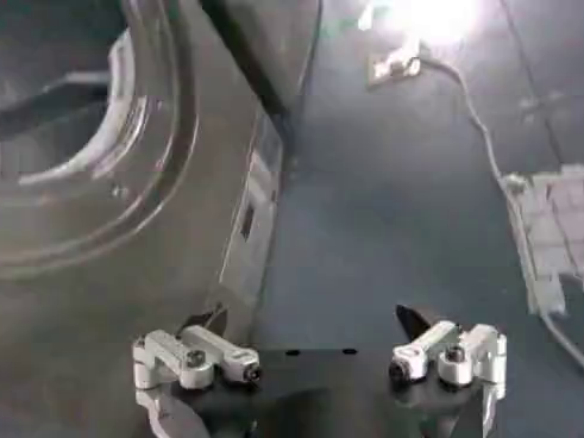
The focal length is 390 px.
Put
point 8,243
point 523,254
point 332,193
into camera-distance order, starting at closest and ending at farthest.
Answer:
point 8,243, point 523,254, point 332,193

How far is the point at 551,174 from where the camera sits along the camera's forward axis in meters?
0.52

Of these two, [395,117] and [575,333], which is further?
[395,117]

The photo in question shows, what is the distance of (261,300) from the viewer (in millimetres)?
637

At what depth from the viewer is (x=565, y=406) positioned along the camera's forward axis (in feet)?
1.25

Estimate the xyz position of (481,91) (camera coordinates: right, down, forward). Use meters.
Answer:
(0.321, -0.217, 0.660)

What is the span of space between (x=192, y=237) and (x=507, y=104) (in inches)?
20.82

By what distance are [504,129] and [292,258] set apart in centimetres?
38.9

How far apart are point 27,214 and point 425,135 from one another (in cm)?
57.7

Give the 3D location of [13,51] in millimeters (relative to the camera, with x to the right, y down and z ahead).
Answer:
(-509, -305, 725)

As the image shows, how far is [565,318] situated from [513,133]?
28.9cm

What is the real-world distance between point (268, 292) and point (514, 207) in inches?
15.05

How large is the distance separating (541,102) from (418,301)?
36.5 centimetres

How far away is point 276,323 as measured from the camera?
600mm

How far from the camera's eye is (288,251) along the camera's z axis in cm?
66.6

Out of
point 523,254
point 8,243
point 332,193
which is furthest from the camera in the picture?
point 332,193

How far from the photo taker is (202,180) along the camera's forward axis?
0.56m

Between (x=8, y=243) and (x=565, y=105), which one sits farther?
(x=565, y=105)

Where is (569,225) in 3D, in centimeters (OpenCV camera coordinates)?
(33.8, 0.8, 47.0)

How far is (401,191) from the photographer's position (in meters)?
0.62

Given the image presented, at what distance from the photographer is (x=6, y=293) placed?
0.34 m

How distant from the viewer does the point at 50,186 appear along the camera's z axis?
38.5 centimetres

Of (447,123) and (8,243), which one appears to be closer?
(8,243)
